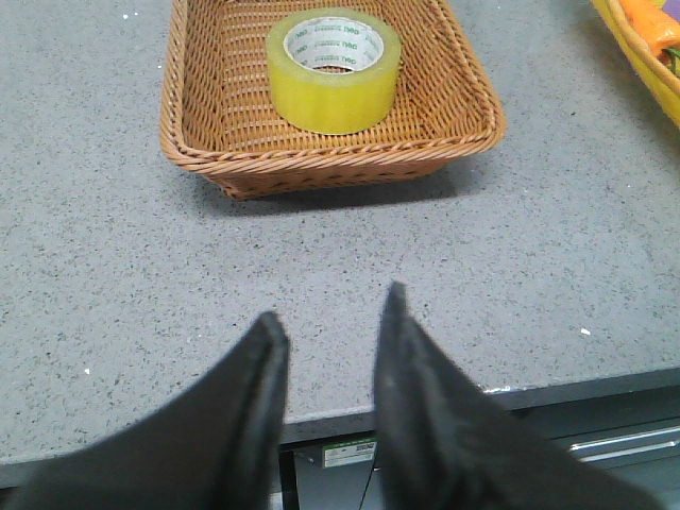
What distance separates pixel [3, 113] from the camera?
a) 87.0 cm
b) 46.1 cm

b

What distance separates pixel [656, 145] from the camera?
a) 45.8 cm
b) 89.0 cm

a

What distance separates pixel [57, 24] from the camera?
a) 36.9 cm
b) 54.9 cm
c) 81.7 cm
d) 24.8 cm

b

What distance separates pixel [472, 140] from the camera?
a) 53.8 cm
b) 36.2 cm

b

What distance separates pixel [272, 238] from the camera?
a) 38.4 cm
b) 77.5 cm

a

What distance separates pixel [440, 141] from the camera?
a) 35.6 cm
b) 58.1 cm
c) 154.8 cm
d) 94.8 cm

a

